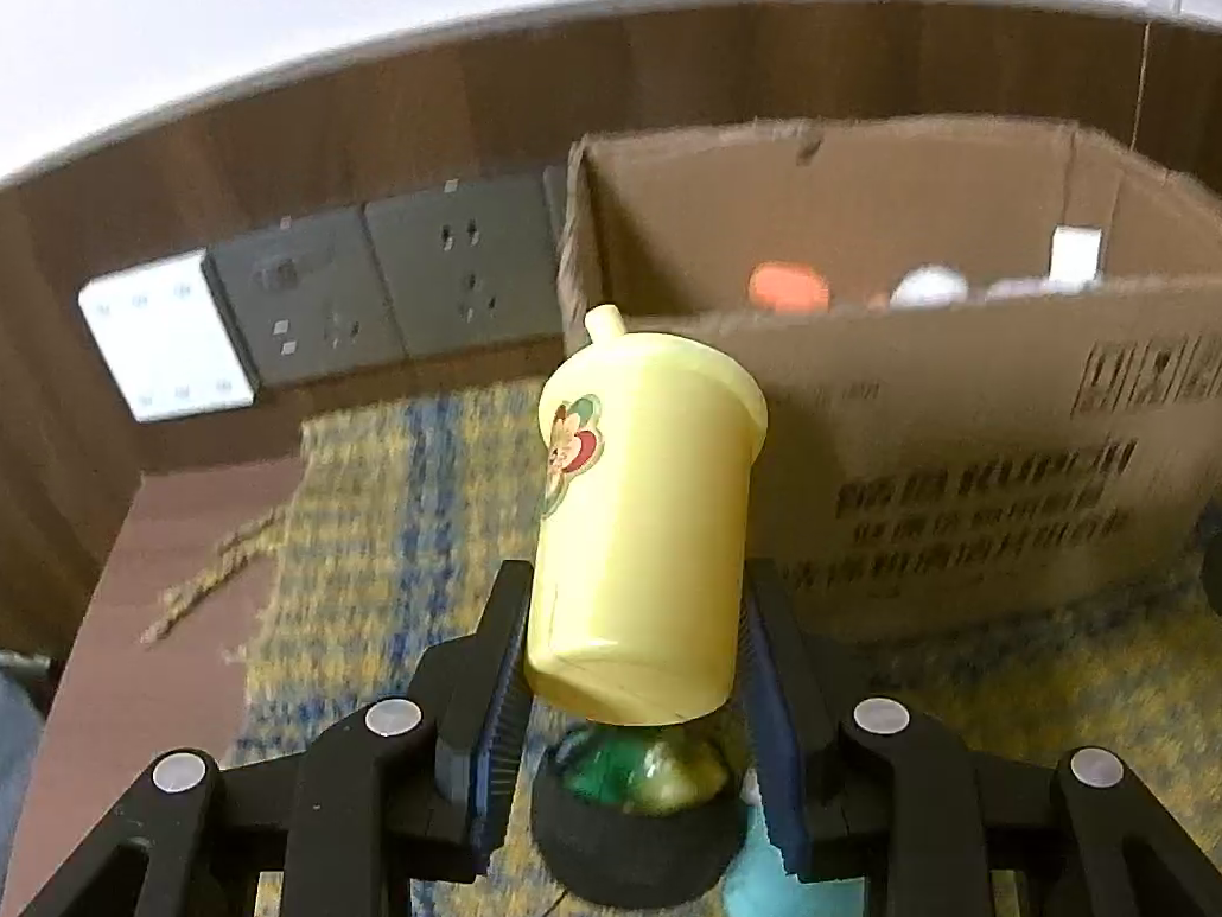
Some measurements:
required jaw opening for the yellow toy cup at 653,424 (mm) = 31
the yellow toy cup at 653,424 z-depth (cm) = 11.2
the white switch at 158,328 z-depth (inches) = 12.7
